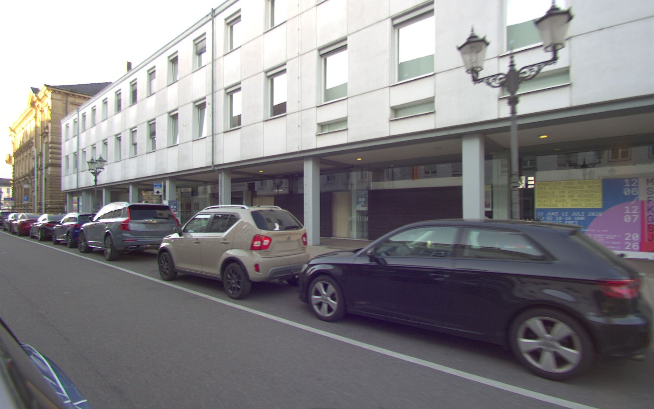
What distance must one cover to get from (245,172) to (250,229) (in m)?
13.0

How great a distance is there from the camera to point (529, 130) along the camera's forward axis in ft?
30.1

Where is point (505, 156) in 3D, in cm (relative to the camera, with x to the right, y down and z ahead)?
(629, -155, 1163)

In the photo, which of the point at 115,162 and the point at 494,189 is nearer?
the point at 494,189

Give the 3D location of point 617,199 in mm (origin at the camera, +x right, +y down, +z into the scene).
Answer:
(8236, -117, 9458)

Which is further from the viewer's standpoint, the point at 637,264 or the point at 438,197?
the point at 438,197

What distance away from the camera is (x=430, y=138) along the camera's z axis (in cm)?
1040

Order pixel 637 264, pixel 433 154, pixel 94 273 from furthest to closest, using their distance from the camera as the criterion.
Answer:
pixel 433 154 > pixel 94 273 > pixel 637 264

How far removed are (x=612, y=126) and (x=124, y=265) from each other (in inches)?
530

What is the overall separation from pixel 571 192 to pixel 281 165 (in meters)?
11.1

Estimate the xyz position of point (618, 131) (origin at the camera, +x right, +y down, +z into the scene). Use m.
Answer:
(7.96, -1.89, 9.12)

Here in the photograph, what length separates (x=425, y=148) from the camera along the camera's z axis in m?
11.8

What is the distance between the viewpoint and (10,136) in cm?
6982

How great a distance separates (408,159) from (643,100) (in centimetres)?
751

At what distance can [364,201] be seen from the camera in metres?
15.3

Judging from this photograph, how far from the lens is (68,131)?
126 ft

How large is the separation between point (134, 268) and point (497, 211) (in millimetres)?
11507

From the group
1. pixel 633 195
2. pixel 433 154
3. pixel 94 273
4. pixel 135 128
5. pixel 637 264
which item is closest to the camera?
pixel 637 264

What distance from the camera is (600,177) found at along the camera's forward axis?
9.95 meters

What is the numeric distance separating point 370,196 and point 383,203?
222 centimetres

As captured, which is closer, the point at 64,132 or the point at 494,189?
the point at 494,189

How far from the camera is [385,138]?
10997 millimetres

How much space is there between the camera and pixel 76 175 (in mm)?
35048
